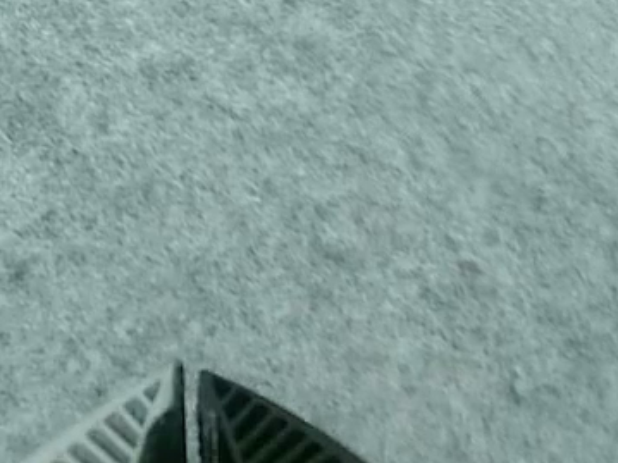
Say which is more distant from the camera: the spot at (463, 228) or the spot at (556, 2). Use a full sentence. Between the spot at (463, 228) and the spot at (556, 2), the more distant from the lens is the spot at (556, 2).
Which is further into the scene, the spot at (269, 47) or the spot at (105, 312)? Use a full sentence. Of the spot at (269, 47) and the spot at (105, 312), the more distant from the viewpoint is the spot at (269, 47).
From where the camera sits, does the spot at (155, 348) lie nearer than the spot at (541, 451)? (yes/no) Yes.
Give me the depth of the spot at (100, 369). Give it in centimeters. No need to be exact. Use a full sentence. Relative to the camera, the spot at (100, 369) sits at a depth of 14 cm.
